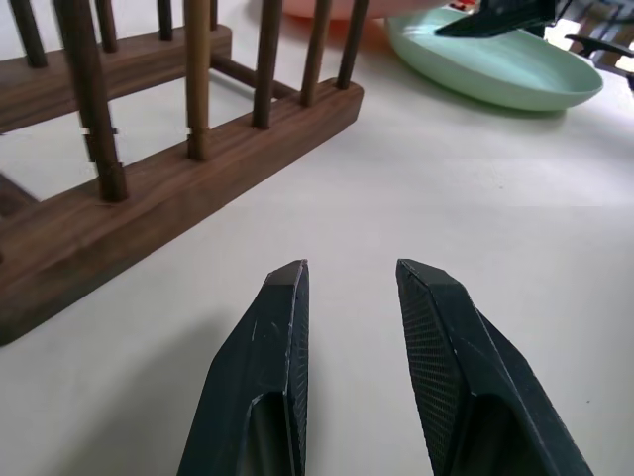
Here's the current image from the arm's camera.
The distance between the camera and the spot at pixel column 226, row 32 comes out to 9.9 inches.
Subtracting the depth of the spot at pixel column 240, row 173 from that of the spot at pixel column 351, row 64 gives 2.0 inches.
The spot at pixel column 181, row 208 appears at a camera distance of 5.6 inches.
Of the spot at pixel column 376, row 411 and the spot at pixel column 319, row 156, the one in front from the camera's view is the spot at pixel column 376, row 411.
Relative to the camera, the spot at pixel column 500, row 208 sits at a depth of 8.0 inches.
